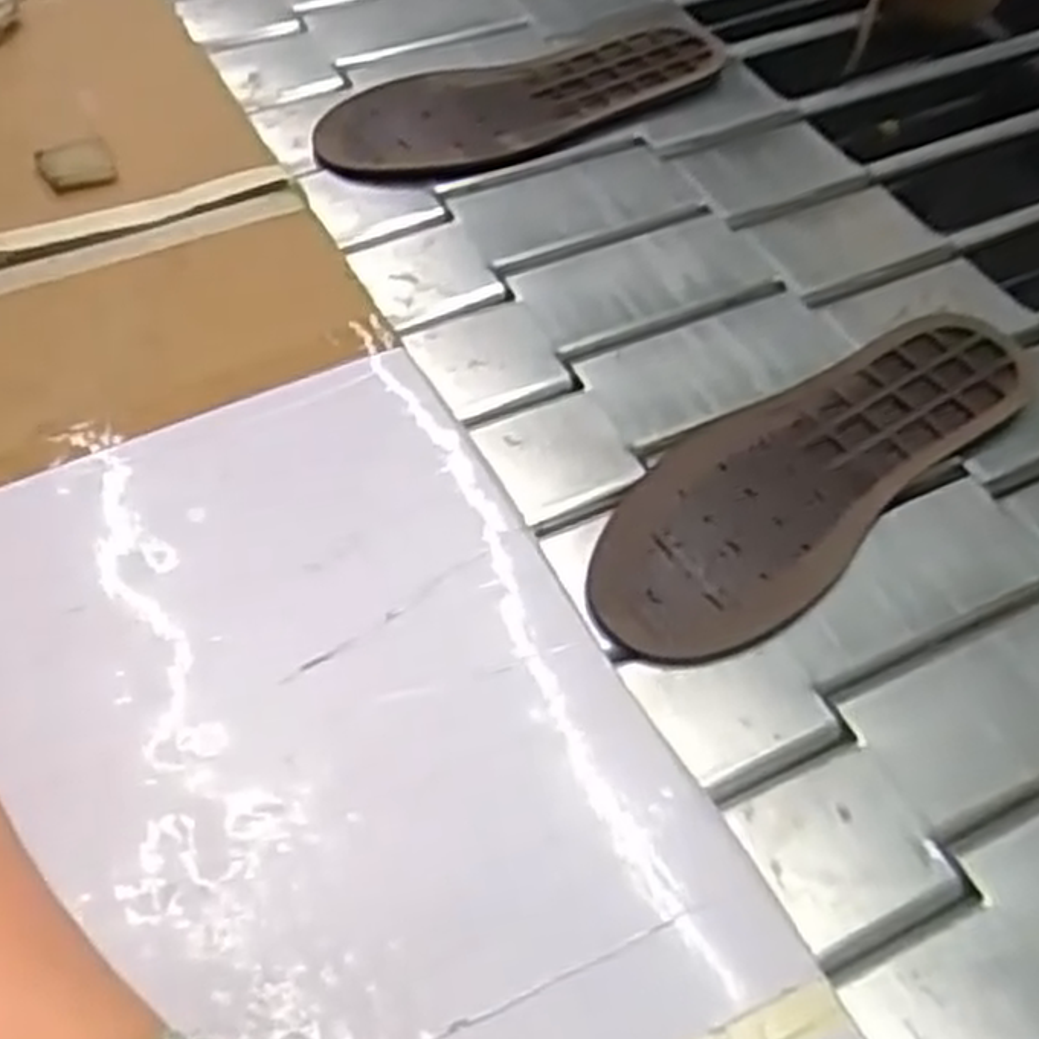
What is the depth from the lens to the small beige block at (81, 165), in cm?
55.4
